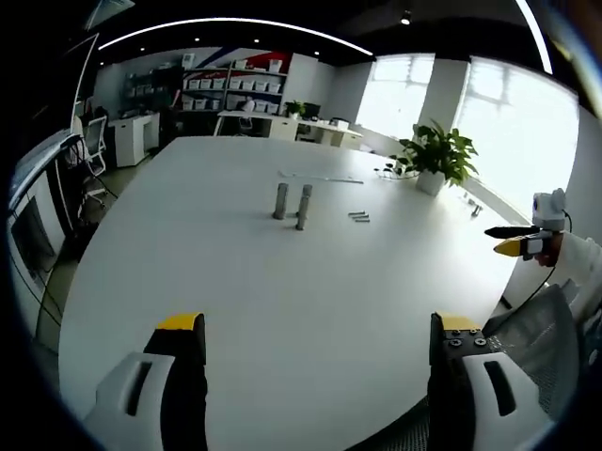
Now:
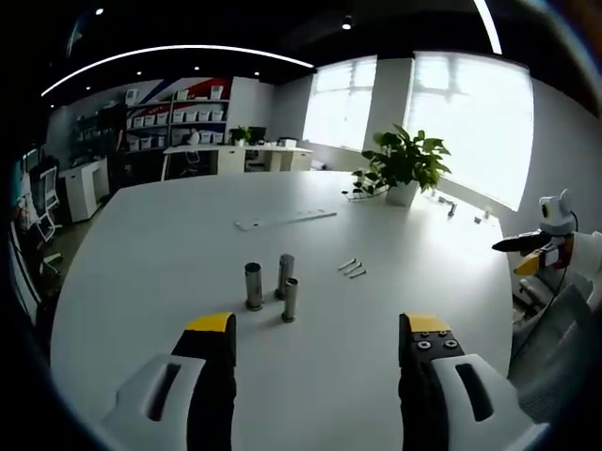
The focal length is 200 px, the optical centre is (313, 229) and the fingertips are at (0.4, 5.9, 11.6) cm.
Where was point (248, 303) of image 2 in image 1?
[274, 215]
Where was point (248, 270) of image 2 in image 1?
[280, 188]
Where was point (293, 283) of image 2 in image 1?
[307, 196]
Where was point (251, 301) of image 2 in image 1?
[277, 214]
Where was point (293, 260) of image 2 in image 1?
[311, 188]
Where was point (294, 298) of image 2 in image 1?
[305, 209]
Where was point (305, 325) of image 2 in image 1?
[310, 237]
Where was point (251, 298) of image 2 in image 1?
[277, 212]
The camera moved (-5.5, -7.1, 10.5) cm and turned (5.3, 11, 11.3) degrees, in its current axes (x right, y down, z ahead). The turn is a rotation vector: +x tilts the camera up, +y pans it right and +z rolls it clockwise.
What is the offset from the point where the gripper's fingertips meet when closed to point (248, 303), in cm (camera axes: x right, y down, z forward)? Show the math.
Same point in image 1: (274, 215)
Lens distortion: too large to triangulate
Depth ~ 23.7 cm
Right of the camera ~ -8.4 cm
Down from the camera ~ 9.7 cm
Offset = (right, down, depth) - fingertips = (-8.4, 9.7, 23.7) - (0.4, 5.9, 11.6) = (-8.8, 3.8, 12.1) cm
Would closing now pinch that exact spot? no
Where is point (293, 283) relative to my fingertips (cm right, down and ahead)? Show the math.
Same point in image 1: (307, 196)
Lens distortion: small
With the camera's turn undone = (307, 196) rotated by (-5.3, -11, -11.3) degrees = (264, 220)
Parallax in y = 220 - 283 = -63 px
Pixels from centre = 220 - 229 = -9 px
Depth = (focal length * move down - pixels from centre * move ahead) / parallax = (200 * (-7.1) - (-9) * 10.5) / (-63) = (-1420 - (-94.5)) / (-63) = -1325.5 / (-63) = 21.0 cm
Right of the camera ~ -2.1 cm
Down from the camera ~ 5.9 cm
Offset = (right, down, depth) - fingertips = (-2.1, 5.9, 21.0) - (0.4, 5.9, 11.6) = (-2.5, 0.0, 9.4) cm
Would closing now pinch that exact spot? no
